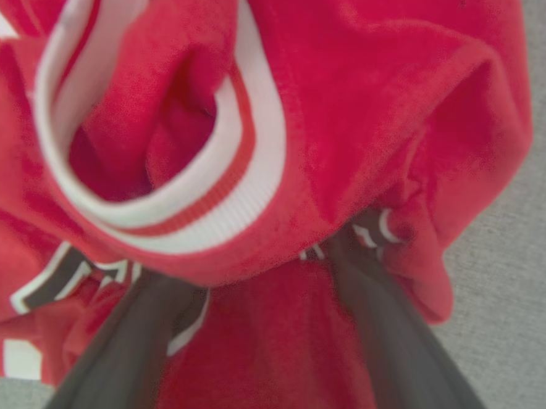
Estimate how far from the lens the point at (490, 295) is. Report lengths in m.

About 0.10 m

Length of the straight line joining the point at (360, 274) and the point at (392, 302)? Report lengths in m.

About 0.01 m

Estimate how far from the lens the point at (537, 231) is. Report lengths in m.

About 0.10 m

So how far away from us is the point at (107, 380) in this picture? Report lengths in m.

About 0.06 m

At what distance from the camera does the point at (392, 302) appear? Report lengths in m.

About 0.07 m

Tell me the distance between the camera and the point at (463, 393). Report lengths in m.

About 0.05 m

